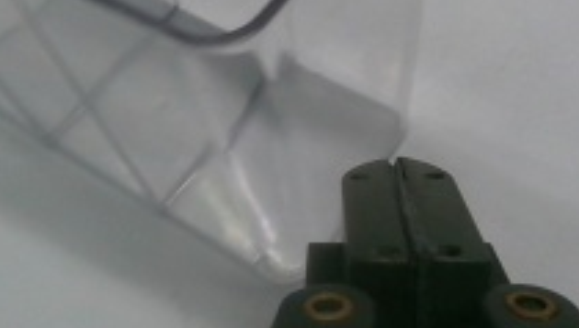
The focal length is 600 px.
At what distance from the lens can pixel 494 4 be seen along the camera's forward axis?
0.620ft

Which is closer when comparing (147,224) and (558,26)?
(147,224)

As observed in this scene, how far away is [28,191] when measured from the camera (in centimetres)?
17.2

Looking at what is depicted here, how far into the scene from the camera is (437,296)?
0.247ft

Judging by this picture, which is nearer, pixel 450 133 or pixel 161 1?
pixel 450 133

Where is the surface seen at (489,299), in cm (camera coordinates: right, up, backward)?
(2.4, -1.6, -7.0)

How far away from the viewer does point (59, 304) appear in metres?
0.153

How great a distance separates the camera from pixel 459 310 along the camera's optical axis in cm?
7.5

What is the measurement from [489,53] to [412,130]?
38mm

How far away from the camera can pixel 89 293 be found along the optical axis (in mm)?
154

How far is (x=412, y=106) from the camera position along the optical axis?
0.172m

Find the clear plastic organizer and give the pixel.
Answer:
[169,53]

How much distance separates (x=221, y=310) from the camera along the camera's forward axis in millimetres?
147

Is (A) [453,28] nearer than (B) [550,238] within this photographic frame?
No

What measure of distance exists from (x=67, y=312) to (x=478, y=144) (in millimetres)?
116

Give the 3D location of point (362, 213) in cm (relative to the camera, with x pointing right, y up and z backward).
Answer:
(1.1, -0.7, -9.0)

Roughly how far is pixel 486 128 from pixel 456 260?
99 millimetres
